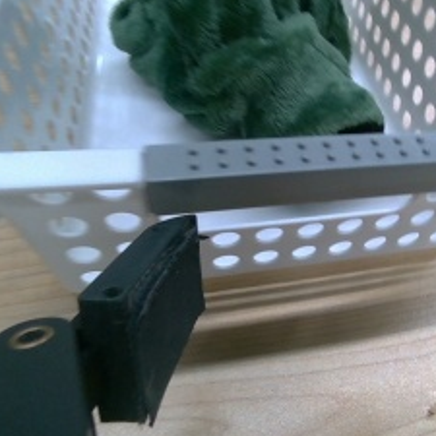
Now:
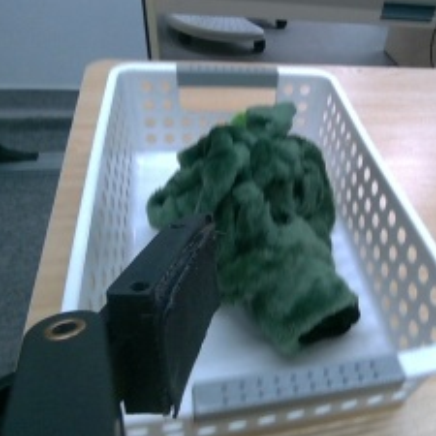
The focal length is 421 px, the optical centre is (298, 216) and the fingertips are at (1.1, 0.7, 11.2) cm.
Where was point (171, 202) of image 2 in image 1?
[139, 10]
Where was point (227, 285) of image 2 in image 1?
[210, 86]
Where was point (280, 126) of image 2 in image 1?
out of view
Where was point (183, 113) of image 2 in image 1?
out of view
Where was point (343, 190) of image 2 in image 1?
[354, 8]
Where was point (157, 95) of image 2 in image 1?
out of view
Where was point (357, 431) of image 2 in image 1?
[382, 281]
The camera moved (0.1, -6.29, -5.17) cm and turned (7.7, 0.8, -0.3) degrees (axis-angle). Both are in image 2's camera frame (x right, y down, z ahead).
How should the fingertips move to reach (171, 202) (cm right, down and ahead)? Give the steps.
In image 1: (139, 10)
Lens distortion: small
Without the rotation = (139, 10) rotated by (-7.7, -0.8, 0.3) degrees = (142, 75)
Disparity in y = 75 - 202 = -127 px
Pixels from centre = 75 - 216 = -141 px
Depth = (focal length * move down - pixels from centre * move ahead) / disparity = (421 * (-6.29) - (-141) * (-5.17)) / (-127) = (-2648.09 - 728.97) / (-127) = -3377.06 / (-127) = 26.6 cm
Right of the camera = (x - centre x) * depth / focal length = (171 - 298) * 26.6 / 421 = -8.0 cm
Down from the camera = (y - centre y) * depth / focal length = (202 - 216) * 26.6 / 421 = -0.9 cm
Offset = (right, down, depth) - fingertips = (-8.0, -0.9, 26.6) - (1.1, 0.7, 11.2) = (-9.1, -1.6, 15.4) cm
Is that point where the fingertips would close? no
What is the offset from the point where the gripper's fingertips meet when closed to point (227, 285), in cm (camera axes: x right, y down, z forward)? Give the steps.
In image 1: (210, 86)
Lens distortion: small
Without the rotation = (210, 86) rotated by (-7.7, -0.8, 0.3) degrees = (207, 145)
Disparity in y = 145 - 285 = -140 px
Pixels from centre = 145 - 216 = -71 px
Depth = (focal length * move down - pixels from centre * move ahead) / disparity = (421 * (-6.29) - (-71) * (-5.17)) / (-140) = (-2648.09 - 367.07) / (-140) = -3015.16 / (-140) = 21.5 cm
Right of the camera = (x - centre x) * depth / focal length = (227 - 298) * 21.5 / 421 = -3.6 cm
Down from the camera = (y - centre y) * depth / focal length = (285 - 216) * 21.5 / 421 = 3.5 cm
Offset = (right, down, depth) - fingertips = (-3.6, 3.5, 21.5) - (1.1, 0.7, 11.2) = (-4.7, 2.8, 10.3) cm
Is that point where the fingertips would close? no
